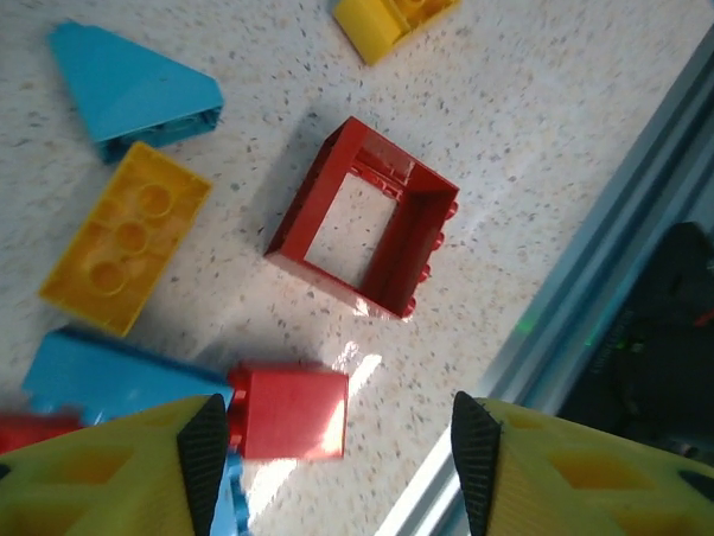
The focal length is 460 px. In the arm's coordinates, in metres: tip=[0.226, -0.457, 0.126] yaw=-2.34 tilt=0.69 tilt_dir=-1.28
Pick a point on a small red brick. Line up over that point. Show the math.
Small red brick: pixel (289, 412)
Spot straight below the gripper: (259, 369)
Gap right in the picture ≈ 0.012 m
Gap up in the picture ≈ -0.016 m
Picture right, in the arm's axes = (cos(yaw), sin(yaw)) = (cos(-2.34), sin(-2.34)) = (-0.696, -0.718)
Picture up, in the arm's axes = (-sin(yaw), cos(yaw)) = (0.718, -0.696)
Move = gap right · picture right + gap up · picture up = 0.012 · (-0.696, -0.718) + (-0.016) · (0.718, -0.696) = (-0.020, 0.003) m
Goal = tip + move = (0.226, -0.457) + (-0.020, 0.003) = (0.206, -0.454) m
Length of the move = √((-0.020)² + 0.003²) = 0.02022 m
Lined up already (within 0.02 m)? 0.02022 ≥ 0.02, so no
